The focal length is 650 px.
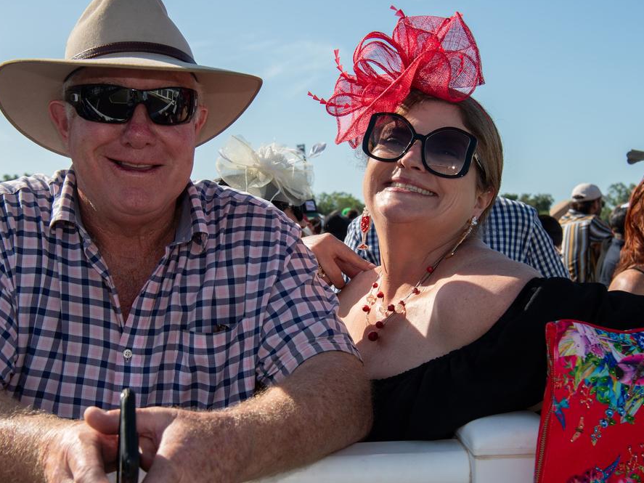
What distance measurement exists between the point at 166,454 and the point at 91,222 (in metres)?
1.08

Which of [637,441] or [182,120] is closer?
[637,441]

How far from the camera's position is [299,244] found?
81.4 inches

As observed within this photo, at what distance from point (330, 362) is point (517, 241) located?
2.32 m

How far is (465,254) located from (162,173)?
1004 millimetres

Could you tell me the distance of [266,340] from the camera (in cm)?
187

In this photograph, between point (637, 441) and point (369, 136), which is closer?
point (637, 441)

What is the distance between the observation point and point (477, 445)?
1.42 m

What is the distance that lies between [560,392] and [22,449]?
1175 mm

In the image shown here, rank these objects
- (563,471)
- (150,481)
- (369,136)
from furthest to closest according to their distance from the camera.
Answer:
(369,136), (563,471), (150,481)

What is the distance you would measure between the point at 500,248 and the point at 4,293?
2685 mm

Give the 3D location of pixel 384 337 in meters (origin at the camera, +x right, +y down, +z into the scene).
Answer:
(0.20, 0.31, 2.10)

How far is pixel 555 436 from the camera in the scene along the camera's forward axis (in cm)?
143

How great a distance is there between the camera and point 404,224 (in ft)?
7.05

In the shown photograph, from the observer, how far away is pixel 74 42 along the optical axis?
2066 mm

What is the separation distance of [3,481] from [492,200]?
5.63ft

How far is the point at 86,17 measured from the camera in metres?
2.12

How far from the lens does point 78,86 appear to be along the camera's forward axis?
6.55 ft

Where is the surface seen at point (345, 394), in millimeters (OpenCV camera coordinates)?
(61, 387, 1638)

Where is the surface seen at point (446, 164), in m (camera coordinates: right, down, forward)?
(0.40, -0.25, 2.09)

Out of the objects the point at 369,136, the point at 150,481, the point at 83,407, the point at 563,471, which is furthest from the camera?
the point at 369,136

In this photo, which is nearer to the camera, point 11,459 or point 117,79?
point 11,459

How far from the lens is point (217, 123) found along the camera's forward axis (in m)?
2.57
